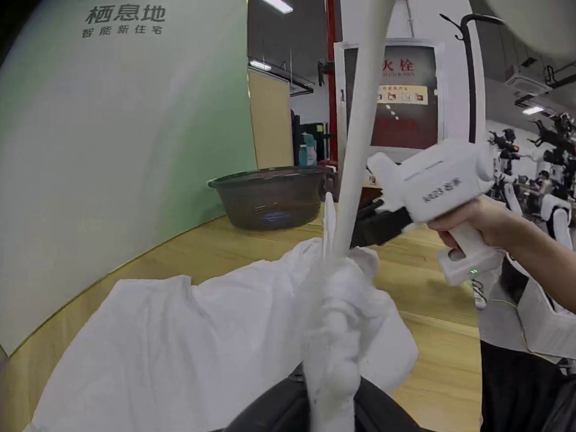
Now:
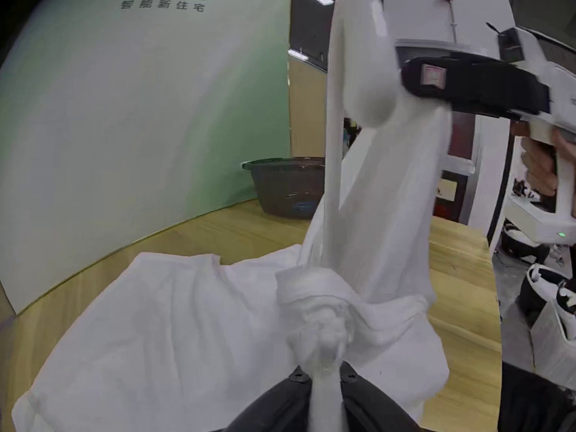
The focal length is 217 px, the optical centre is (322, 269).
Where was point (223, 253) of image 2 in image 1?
[194, 274]
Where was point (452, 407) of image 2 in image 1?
[433, 399]
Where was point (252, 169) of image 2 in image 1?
[218, 186]
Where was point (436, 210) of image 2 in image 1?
hidden
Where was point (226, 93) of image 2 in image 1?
[187, 113]
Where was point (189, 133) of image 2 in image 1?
[154, 157]
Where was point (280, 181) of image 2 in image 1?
[245, 195]
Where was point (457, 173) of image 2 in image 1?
hidden
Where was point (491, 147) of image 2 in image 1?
[456, 137]
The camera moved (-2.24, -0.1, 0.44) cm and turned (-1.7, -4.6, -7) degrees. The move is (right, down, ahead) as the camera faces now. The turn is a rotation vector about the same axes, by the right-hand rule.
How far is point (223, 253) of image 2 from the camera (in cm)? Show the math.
In image 1: (194, 274)
Lens distortion: too large to triangulate
Depth ~ 40.5 cm
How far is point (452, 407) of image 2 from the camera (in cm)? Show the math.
In image 1: (433, 399)
Lens distortion: too large to triangulate
Depth ~ 15.7 cm
